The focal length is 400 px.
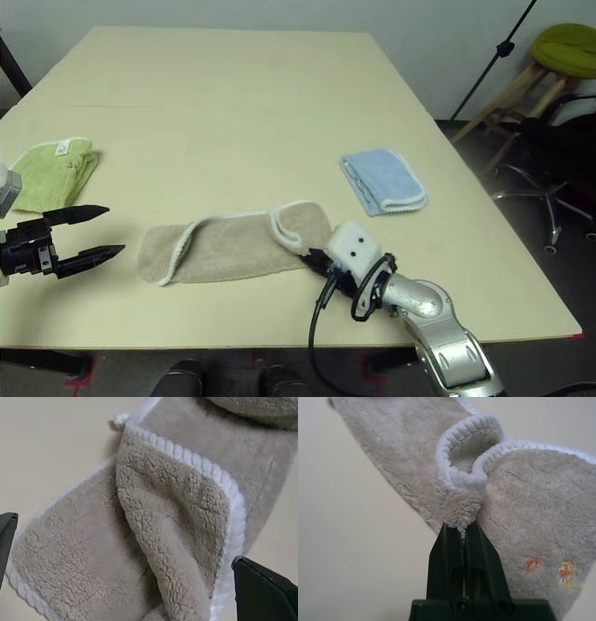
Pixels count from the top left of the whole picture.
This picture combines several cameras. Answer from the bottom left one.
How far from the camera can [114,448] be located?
0.917ft

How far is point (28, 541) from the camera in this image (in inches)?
8.70

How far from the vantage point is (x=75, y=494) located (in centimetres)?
24.7

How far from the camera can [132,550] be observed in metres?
0.237

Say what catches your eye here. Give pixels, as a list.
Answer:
- towel (186,514)

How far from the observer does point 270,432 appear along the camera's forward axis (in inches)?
12.84

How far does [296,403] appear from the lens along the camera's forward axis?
305 millimetres

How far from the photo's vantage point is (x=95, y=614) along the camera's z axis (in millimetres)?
207

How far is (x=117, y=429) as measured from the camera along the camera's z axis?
29.1cm

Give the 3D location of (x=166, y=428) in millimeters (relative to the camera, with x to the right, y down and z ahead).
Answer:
(12, -59, 300)
